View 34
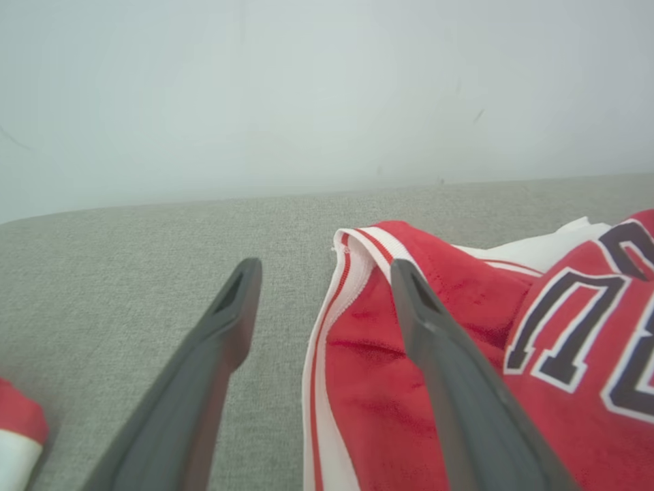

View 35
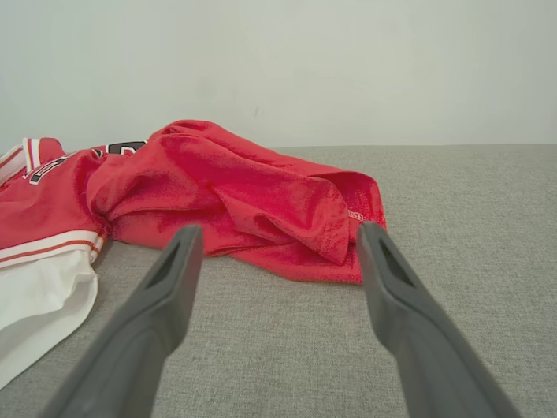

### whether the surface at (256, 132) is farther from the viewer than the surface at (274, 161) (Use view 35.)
yes

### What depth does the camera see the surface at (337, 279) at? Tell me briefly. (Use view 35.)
It's roughly 10 in from the lens.

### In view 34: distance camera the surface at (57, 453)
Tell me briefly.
Approximately 5 in.

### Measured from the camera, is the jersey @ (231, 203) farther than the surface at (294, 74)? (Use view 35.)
no

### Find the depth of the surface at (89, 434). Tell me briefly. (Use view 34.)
5 in from the camera.

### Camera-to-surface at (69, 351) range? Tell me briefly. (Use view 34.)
The camera is 6 in from the surface at (69, 351).

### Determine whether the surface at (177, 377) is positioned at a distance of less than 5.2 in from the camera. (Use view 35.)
no

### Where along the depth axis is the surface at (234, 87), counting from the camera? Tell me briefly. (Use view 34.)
I'd estimate 15 in.

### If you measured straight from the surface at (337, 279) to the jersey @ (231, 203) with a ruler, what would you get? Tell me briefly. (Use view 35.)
Just about 4 in.

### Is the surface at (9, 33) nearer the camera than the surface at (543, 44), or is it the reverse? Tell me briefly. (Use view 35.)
The surface at (543, 44) is nearer.

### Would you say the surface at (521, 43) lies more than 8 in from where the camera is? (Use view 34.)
yes

